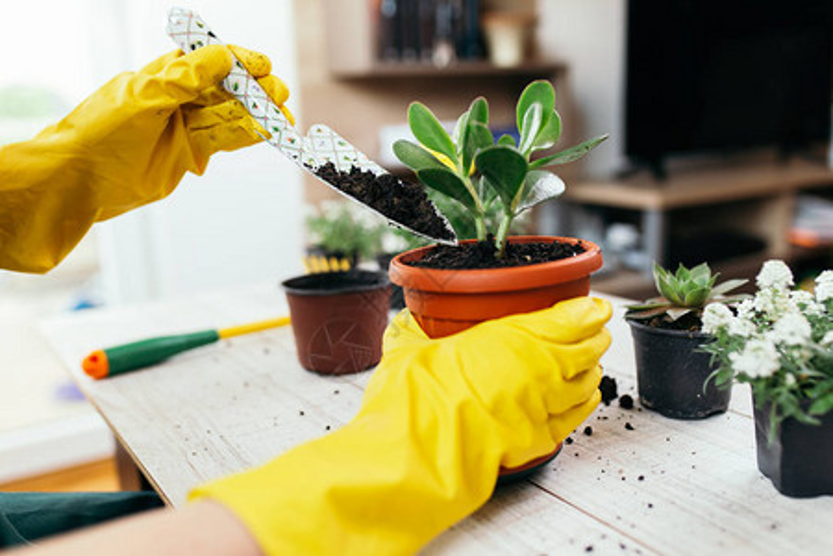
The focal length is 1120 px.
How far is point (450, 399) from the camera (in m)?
0.73
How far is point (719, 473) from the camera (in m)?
0.78
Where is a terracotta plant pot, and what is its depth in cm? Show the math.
Position in the image: (493, 297)
Edges: (406, 301), (589, 291)
Span in the image = √((589 - 406)² + (301 - 291)²) = 183 px
Physical span ≈ 13.0 cm
Depth = focal length × physical span / span in the image = 1120 × 13.0 / 183 = 79.6 cm
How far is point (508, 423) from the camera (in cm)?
74.8
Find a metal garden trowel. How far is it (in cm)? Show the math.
Position in the image: (291, 138)
Edges: (169, 23), (454, 241)
Span in the image = √((454 - 169)² + (241 - 23)²) = 359 px
Physical span ≈ 28.7 cm
Depth = focal length × physical span / span in the image = 1120 × 28.7 / 359 = 89.5 cm
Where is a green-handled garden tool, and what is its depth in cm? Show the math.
Position in the image: (161, 349)
Edges: (84, 367), (287, 317)
Span in the image = √((287 - 84)² + (367 - 317)²) = 209 px
Physical span ≈ 19.6 cm
Depth = focal length × physical span / span in the image = 1120 × 19.6 / 209 = 105.0 cm
